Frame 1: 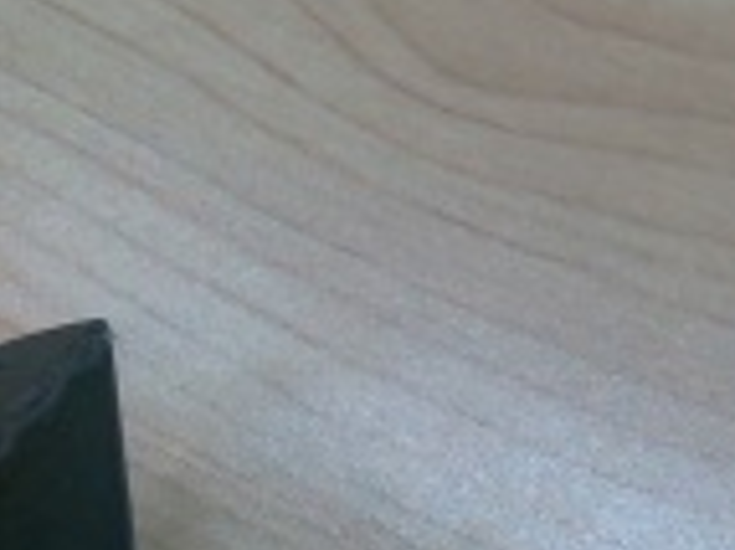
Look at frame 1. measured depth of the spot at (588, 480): 101 mm
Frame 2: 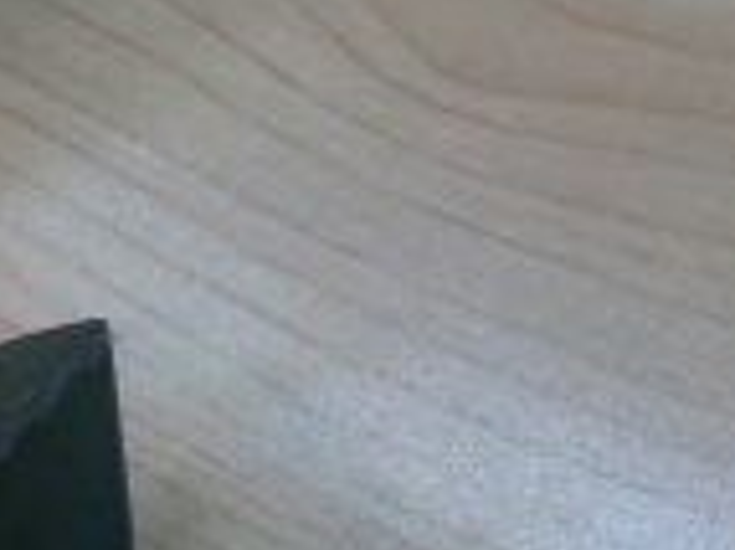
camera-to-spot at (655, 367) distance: 106 mm
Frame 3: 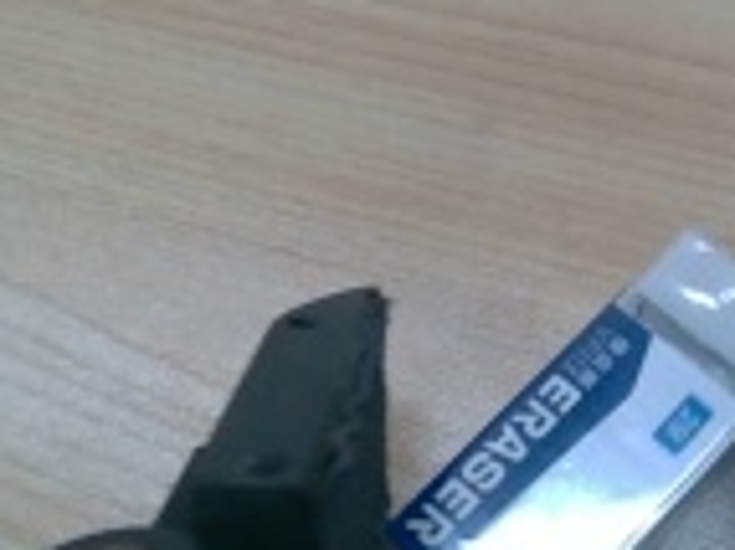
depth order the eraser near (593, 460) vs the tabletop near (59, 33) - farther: The tabletop
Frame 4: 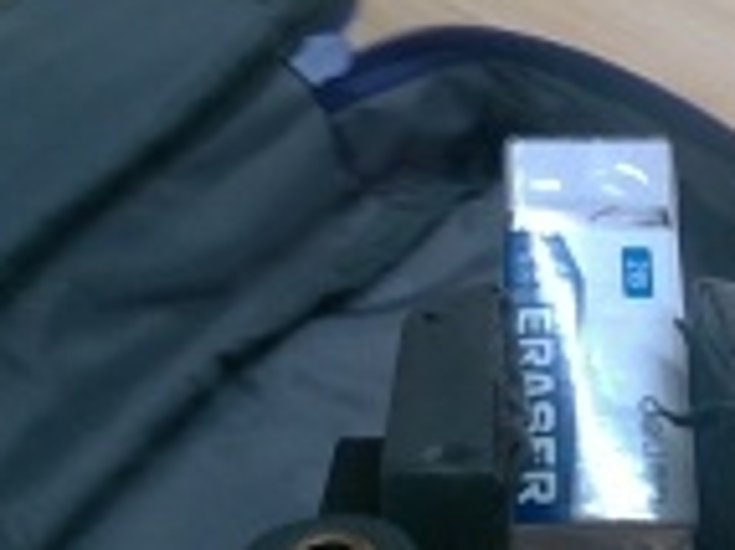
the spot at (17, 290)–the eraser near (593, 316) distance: 137 mm
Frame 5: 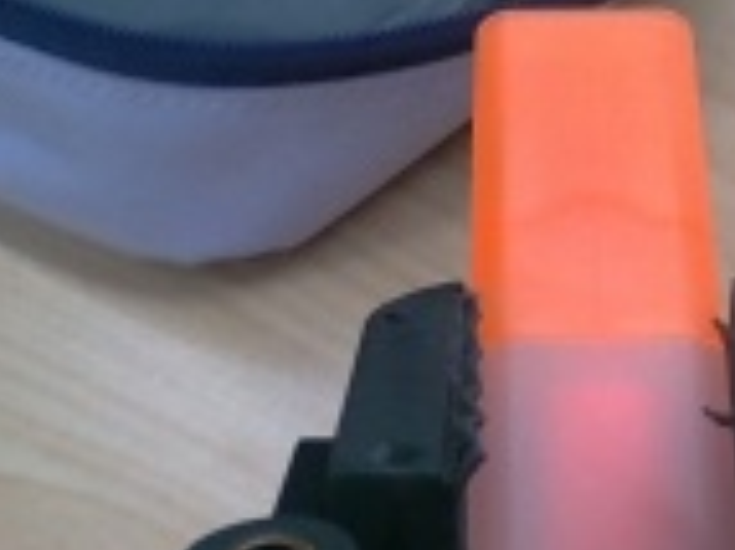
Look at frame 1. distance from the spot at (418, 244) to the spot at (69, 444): 46 mm
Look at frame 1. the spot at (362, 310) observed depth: 113 mm
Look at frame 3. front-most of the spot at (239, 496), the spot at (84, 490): The spot at (239, 496)
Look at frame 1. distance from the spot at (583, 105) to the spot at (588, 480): 44 mm
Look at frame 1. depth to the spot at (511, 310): 111 mm
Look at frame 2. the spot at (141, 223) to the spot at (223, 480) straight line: 31 mm
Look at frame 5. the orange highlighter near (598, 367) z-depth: 91 mm
